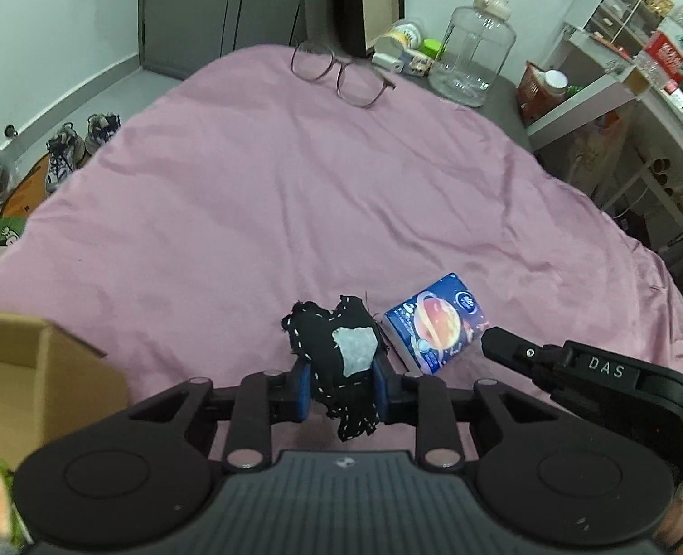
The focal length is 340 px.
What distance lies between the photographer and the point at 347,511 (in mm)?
46

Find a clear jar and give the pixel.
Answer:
(475, 54)

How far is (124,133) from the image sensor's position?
259 mm

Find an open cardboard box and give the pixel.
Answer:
(44, 362)

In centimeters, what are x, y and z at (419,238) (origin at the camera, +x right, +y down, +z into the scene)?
(6.5, -3.3, 27.9)

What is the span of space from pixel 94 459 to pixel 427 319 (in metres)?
0.209

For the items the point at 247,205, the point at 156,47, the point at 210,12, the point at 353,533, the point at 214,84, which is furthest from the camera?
the point at 156,47

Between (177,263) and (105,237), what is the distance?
0.066 m

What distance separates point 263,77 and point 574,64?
0.696 metres

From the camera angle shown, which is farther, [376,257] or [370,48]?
[370,48]

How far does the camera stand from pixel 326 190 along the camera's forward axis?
27.9cm

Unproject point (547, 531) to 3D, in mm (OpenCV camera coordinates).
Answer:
(33, 41, 35)

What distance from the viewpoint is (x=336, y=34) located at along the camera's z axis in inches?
20.04

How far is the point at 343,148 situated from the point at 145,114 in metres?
0.213

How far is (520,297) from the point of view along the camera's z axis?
278mm

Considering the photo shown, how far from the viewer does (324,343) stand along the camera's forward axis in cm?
13.7

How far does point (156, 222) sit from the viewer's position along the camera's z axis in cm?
22.6

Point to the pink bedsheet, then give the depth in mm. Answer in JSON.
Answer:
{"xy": [280, 195], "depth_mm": 264}

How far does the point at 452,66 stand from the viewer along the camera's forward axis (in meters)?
0.498

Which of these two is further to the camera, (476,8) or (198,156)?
(476,8)
